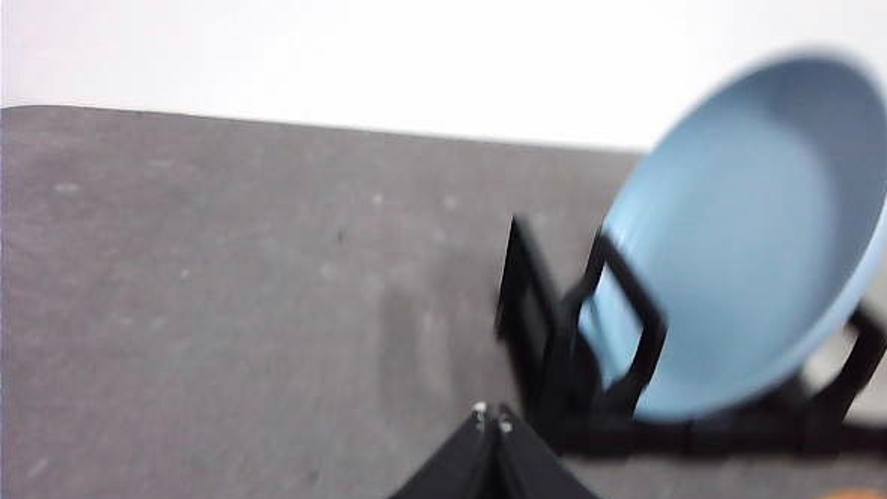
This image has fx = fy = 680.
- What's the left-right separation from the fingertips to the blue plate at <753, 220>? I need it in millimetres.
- 142 millimetres to the right or so.
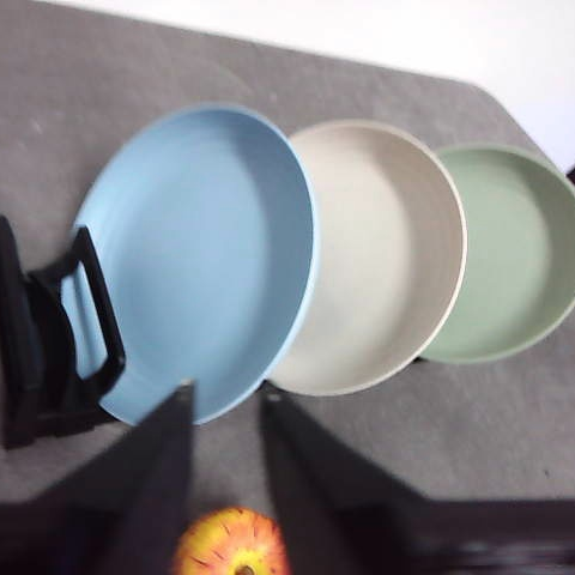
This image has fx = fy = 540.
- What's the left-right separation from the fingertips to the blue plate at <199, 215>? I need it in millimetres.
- 19 millimetres to the left or so.
